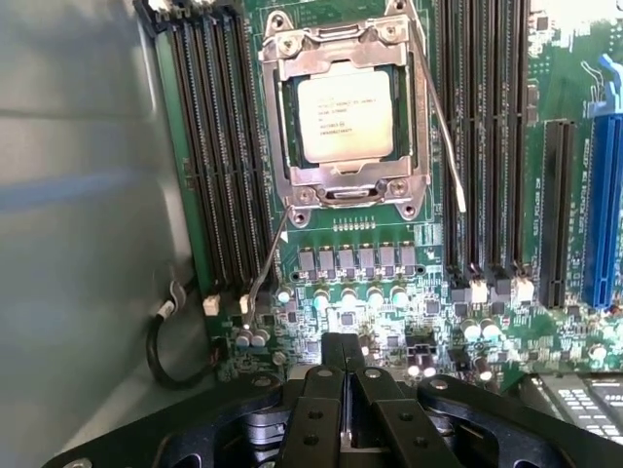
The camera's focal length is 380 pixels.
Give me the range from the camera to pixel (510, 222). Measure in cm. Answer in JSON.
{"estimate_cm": 18.4}
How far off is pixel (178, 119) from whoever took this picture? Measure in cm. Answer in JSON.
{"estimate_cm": 19.5}
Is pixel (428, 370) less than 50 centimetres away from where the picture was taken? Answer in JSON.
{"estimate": true}
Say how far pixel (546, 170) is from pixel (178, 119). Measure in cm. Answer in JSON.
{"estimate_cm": 18.1}
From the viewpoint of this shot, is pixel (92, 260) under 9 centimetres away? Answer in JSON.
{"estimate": false}
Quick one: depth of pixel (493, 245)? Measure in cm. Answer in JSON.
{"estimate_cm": 18.7}
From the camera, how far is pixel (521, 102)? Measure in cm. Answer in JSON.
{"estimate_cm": 17.0}
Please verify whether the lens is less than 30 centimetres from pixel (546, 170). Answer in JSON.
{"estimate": true}
